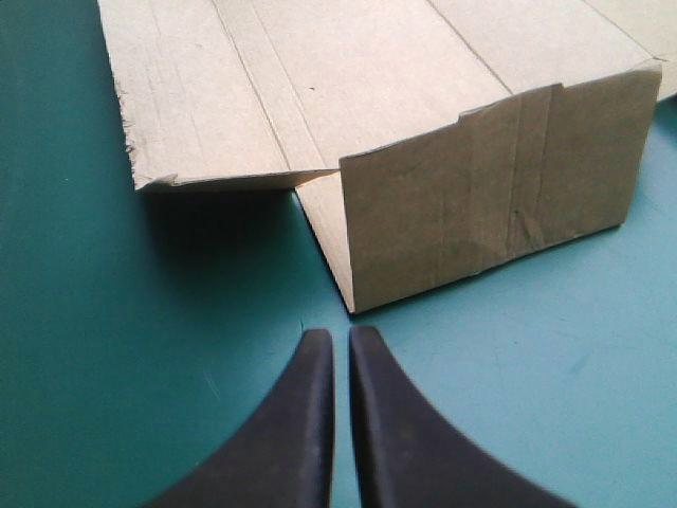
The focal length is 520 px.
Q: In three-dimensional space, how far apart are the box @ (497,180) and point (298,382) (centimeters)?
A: 19.6 cm
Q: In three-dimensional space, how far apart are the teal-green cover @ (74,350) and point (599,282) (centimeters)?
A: 28.9 cm
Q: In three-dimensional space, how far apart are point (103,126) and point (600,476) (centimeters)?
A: 37.5 cm
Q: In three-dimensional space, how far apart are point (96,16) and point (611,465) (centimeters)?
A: 50.8 cm
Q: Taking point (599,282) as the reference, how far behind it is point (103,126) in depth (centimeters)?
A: 9.2 cm
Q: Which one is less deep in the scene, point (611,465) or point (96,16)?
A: point (611,465)
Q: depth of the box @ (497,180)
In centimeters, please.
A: 25.9 cm
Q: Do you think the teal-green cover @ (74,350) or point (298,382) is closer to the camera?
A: point (298,382)
